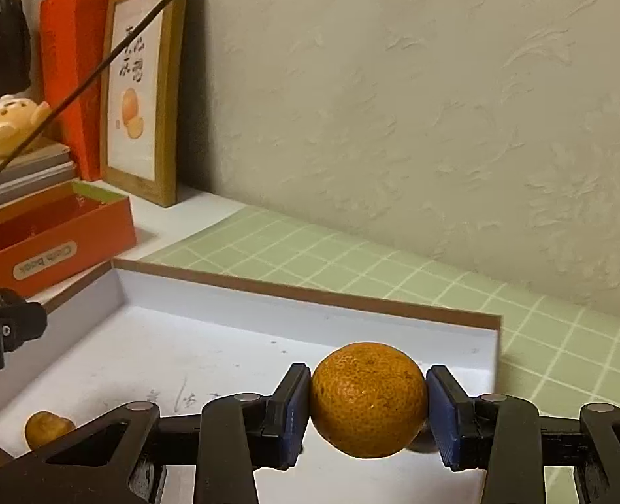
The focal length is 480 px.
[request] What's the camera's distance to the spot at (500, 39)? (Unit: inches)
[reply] 14.6 inches.
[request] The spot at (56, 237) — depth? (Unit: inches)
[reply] 18.4 inches.
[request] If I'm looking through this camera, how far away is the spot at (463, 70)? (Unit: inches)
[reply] 16.0 inches.
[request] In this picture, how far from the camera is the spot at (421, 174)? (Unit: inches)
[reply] 18.8 inches.
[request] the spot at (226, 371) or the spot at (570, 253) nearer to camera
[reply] The spot at (226, 371).
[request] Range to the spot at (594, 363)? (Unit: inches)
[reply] 12.1 inches.
